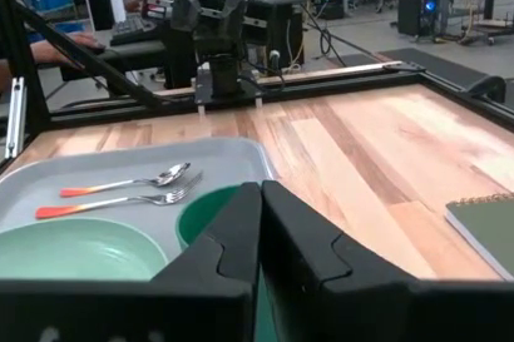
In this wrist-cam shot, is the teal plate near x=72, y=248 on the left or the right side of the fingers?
left
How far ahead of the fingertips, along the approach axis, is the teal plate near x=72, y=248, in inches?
9 in
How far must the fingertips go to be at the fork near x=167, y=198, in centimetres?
39 cm
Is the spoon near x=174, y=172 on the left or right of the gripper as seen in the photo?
left
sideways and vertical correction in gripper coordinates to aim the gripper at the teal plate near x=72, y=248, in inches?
left 6 in, then down 8 in
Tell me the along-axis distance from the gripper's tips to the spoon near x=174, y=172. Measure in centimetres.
40 cm
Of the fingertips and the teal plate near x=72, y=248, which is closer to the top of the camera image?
the fingertips
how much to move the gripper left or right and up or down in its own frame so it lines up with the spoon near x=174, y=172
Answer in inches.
left 3 in, then down 8 in
